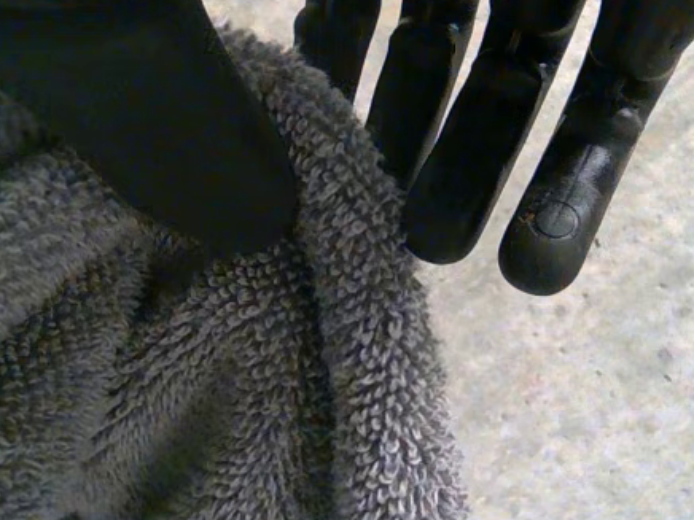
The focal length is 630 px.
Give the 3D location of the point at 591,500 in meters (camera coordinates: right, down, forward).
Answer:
(0.236, 0.232, 0.594)

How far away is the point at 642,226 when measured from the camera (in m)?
0.629

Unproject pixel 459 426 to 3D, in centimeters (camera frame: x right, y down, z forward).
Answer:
(11.8, 17.6, 65.4)

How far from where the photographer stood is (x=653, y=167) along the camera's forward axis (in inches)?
25.08

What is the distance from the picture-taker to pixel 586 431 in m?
0.608

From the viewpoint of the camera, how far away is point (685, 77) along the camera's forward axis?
644 millimetres

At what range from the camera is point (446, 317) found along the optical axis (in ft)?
2.240

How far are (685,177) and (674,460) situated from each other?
0.908 feet

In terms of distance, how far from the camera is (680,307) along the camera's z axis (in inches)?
23.66

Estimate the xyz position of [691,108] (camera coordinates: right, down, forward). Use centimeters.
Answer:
(35.0, -15.4, 63.5)

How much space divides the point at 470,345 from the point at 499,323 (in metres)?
0.038

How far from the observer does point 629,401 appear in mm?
600

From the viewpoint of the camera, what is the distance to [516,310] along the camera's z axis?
2.155 feet

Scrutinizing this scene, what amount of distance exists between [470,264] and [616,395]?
0.650 ft

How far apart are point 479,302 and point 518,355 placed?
68mm

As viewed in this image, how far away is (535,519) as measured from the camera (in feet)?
1.997
